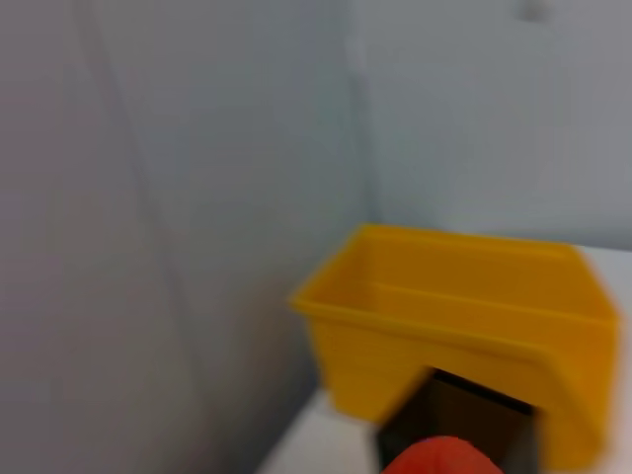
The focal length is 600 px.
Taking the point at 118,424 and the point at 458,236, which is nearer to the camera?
the point at 118,424

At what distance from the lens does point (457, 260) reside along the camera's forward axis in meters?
0.505

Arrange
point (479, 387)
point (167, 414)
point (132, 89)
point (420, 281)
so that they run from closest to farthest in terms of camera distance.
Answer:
point (479, 387) < point (132, 89) < point (167, 414) < point (420, 281)

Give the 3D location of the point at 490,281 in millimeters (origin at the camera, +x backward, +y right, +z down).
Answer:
(-502, 150, 35)

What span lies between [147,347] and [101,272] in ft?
0.249

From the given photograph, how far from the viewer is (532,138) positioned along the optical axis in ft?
2.281

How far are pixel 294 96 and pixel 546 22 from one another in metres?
0.272

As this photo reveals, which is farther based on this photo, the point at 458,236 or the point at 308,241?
the point at 308,241

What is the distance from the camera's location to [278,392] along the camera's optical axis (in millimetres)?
638

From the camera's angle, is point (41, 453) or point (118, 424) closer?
point (41, 453)

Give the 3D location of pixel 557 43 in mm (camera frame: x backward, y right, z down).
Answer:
(-638, 260, -206)

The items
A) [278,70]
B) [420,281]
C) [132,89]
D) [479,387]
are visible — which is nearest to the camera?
[479,387]

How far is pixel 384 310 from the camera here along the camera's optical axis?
56.6 centimetres

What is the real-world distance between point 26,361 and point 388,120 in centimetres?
52.1

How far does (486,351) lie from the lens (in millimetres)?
380

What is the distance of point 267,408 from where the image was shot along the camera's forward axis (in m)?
0.617

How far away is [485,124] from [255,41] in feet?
0.974

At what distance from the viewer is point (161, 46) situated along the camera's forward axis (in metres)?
0.449

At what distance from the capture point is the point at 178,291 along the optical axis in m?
0.478

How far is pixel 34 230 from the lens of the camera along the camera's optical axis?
1.168 feet

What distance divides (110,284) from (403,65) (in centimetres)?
45.1

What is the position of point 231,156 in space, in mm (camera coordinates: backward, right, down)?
(-538, -69, -74)

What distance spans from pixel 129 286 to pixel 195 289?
0.076 metres
